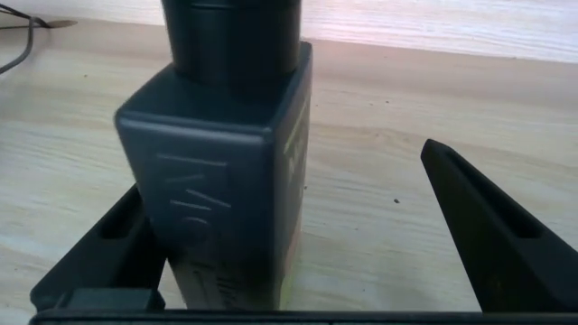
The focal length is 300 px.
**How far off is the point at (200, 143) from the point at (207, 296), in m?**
0.057

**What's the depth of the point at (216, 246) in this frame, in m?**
0.074

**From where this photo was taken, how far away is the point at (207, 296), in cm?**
9.1

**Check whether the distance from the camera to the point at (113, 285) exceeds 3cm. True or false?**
true

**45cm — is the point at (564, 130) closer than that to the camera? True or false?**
true

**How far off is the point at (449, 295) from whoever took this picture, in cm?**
13.4

